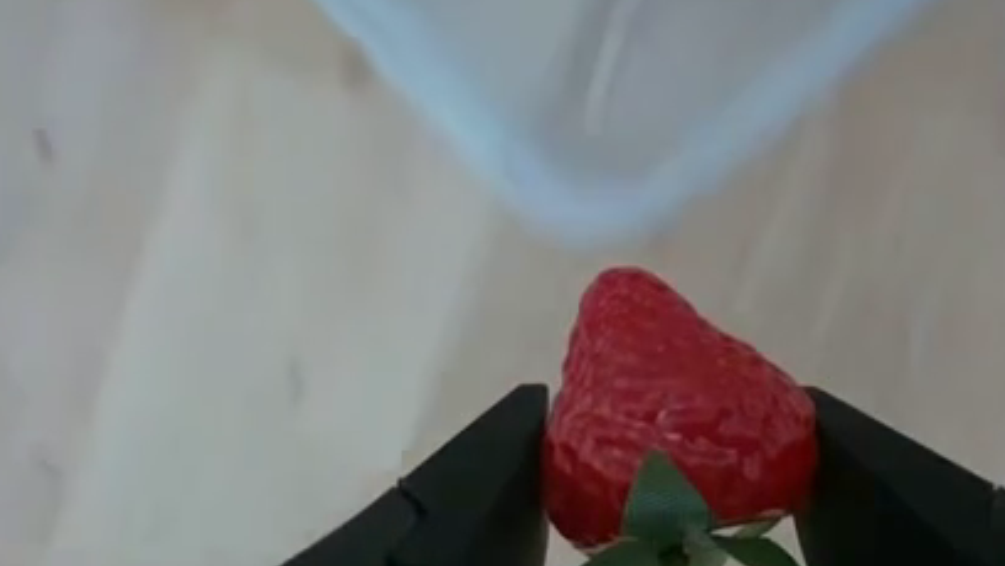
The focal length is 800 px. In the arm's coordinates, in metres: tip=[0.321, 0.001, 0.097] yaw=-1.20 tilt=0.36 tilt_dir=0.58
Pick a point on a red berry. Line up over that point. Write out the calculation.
Red berry: pixel (673, 390)
Spot straight below the gripper: (678, 429)
Gap right in the picture ≈ 0.000 m
Gap up in the picture ≈ 0.008 m
Picture right, in the arm's axes = (cos(yaw), sin(yaw)) = (cos(-1.20), sin(-1.20)) = (0.362, -0.932)
Picture up, in the arm's axes = (-sin(yaw), cos(yaw)) = (0.932, 0.362)
Move = gap right · picture right + gap up · picture up = 0.000 · (0.362, -0.932) + 0.008 · (0.932, 0.362) = (0.007, 0.003) m
Target = tip + move = (0.321, 0.001) + (0.007, 0.003) = (0.328, 0.004) m
Distance to move = √(0.007² + 0.003²) = 0.008 m
Lined up before the move (within 0.02 m)? 0.008 < 0.02, so yes
